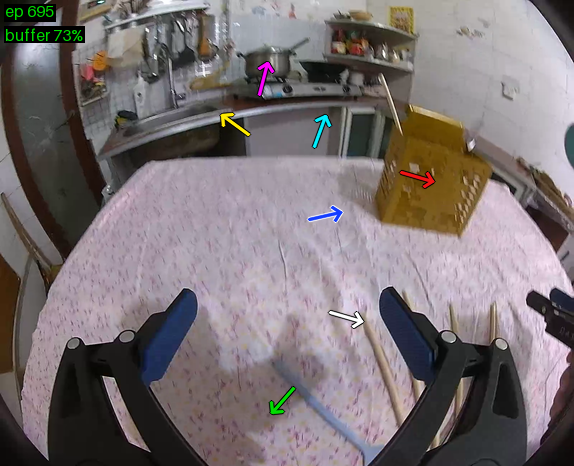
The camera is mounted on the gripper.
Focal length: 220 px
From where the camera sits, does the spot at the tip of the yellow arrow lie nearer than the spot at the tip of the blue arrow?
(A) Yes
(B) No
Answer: (B)
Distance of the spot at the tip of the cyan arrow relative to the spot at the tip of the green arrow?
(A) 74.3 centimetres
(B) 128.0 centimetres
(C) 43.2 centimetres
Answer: (B)
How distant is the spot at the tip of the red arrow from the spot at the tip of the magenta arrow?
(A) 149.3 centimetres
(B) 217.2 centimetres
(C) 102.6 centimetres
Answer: (C)
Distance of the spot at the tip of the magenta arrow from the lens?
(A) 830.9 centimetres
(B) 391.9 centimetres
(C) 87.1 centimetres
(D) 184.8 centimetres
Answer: (C)
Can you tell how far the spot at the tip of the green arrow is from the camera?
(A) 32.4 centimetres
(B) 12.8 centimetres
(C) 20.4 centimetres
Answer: (B)
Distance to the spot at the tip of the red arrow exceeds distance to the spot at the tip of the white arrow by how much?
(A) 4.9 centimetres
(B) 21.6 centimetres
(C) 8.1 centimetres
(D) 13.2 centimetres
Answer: (A)
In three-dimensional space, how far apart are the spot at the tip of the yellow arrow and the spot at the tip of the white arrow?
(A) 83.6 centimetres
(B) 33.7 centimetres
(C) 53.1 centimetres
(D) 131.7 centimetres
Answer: (A)
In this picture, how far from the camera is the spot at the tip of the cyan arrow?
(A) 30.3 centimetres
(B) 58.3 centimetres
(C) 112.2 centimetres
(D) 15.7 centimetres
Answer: (C)
